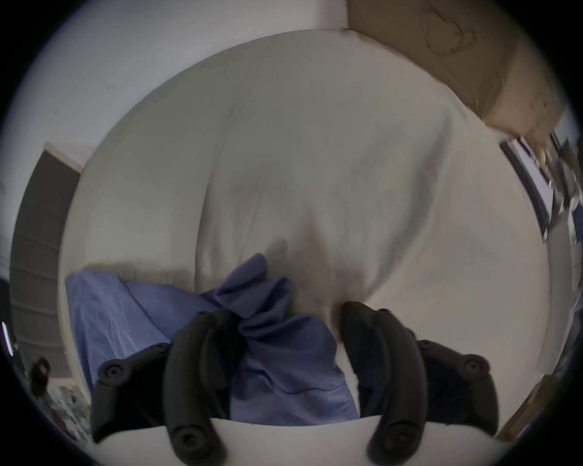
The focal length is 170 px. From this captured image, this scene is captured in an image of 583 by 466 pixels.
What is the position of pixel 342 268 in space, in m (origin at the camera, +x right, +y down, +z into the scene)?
(0.035, 0.025, 0.115)

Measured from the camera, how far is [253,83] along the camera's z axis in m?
0.190

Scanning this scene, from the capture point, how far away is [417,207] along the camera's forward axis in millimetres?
111

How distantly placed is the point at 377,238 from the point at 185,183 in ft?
0.589

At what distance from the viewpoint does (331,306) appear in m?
0.115

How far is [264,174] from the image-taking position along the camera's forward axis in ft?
0.441

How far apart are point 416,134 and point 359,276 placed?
0.156m

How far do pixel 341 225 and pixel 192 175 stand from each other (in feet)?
0.483

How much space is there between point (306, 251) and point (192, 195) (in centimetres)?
11.5

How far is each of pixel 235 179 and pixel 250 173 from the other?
14 millimetres

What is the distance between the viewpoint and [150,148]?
0.625 feet

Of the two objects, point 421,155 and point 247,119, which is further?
point 247,119

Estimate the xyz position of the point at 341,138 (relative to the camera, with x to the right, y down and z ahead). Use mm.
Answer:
(45, -84, 135)

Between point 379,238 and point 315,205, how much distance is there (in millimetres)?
52

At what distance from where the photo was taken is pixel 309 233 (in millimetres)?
120

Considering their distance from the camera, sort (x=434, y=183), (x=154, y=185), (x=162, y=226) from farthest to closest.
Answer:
(x=154, y=185) → (x=162, y=226) → (x=434, y=183)

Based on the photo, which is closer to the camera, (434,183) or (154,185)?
(434,183)

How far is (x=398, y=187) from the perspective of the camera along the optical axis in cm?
11.7

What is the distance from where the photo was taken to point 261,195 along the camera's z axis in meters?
0.129

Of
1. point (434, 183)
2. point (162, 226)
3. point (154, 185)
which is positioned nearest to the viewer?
point (434, 183)

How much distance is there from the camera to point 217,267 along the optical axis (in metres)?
0.122

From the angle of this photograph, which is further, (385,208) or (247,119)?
(247,119)

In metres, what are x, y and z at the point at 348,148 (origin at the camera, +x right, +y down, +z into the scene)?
(0.049, -0.073, 0.131)
